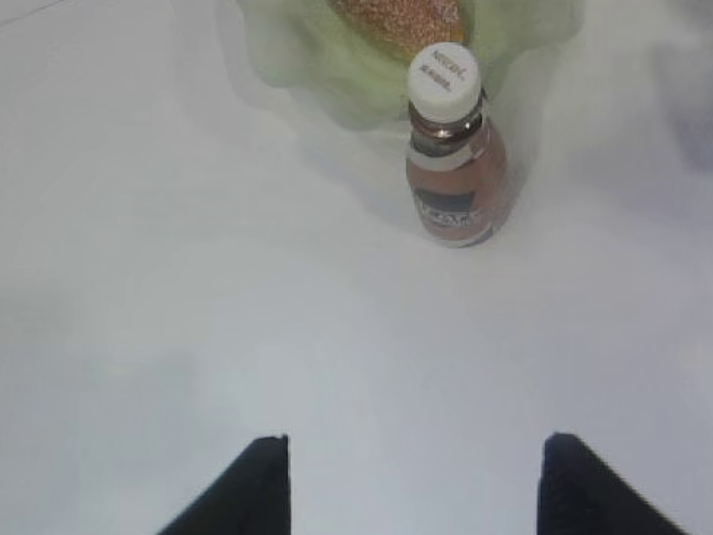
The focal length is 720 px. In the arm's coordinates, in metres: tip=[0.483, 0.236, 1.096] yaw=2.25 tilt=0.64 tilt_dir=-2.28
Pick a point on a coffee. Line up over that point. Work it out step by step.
Coffee: pixel (452, 154)
Where the gripper would land: (478, 490)
Offset right in the picture ≈ -0.005 m
Offset up in the picture ≈ 0.159 m
Picture right, in the arm's axes = (cos(yaw), sin(yaw)) = (cos(2.25), sin(2.25)) = (-0.628, 0.778)
Picture up, in the arm's axes = (-sin(yaw), cos(yaw)) = (-0.778, -0.628)
Move = offset right × picture right + offset up × picture up = -0.005 × (-0.628, 0.778) + 0.159 × (-0.778, -0.628) = (-0.121, -0.104) m
New position = tip + move = (0.483, 0.236) + (-0.121, -0.104) = (0.362, 0.132) m
Length of the move = √((-0.121)² + (-0.104)²) = 0.160 m
Lined up already (within 0.02 m)? 0.160 ≥ 0.02, so no
